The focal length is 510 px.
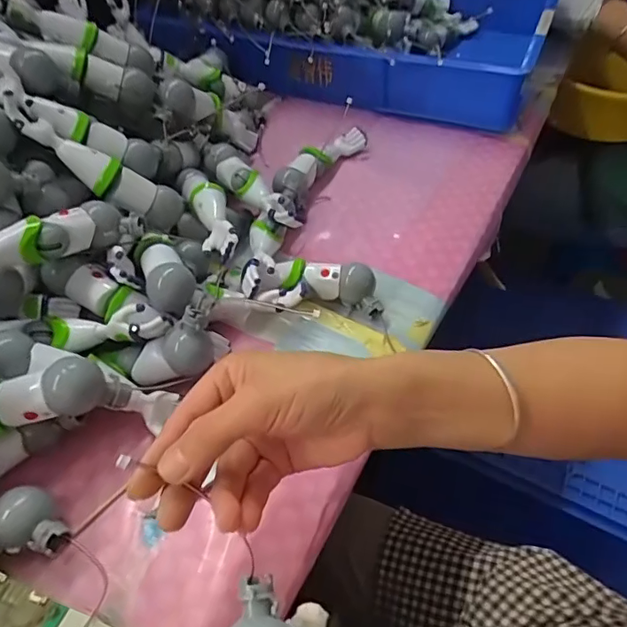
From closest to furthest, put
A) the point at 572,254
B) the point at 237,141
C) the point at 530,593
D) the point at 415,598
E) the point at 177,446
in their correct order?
the point at 177,446
the point at 530,593
the point at 415,598
the point at 237,141
the point at 572,254

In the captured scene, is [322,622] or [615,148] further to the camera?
[615,148]

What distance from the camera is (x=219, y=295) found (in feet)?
1.40

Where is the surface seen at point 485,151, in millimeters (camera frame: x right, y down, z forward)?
(212, -200, 633)

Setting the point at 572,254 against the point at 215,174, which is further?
the point at 572,254

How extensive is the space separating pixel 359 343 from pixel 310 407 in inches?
7.49

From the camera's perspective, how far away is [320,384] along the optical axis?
24.7cm

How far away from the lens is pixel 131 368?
1.235ft

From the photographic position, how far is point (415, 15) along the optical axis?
815mm

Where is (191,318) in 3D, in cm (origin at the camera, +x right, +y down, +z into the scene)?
(-8.6, 0.4, 36.0)

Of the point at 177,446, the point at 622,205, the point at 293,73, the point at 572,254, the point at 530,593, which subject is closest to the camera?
the point at 177,446

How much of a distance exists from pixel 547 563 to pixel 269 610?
36.1 centimetres

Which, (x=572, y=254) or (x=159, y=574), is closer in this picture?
(x=159, y=574)

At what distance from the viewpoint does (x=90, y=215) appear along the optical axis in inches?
15.33

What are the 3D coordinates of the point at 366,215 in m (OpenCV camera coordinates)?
(0.056, -0.104, 0.540)

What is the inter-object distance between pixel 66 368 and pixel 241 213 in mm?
261

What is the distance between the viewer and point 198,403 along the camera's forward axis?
26.2 centimetres

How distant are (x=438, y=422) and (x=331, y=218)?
306mm

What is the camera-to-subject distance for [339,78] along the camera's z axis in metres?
0.66

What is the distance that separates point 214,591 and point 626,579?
77.4cm

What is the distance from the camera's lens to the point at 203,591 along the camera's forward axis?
29.7 cm

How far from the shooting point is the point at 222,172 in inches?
19.85

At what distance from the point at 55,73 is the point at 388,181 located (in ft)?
1.10
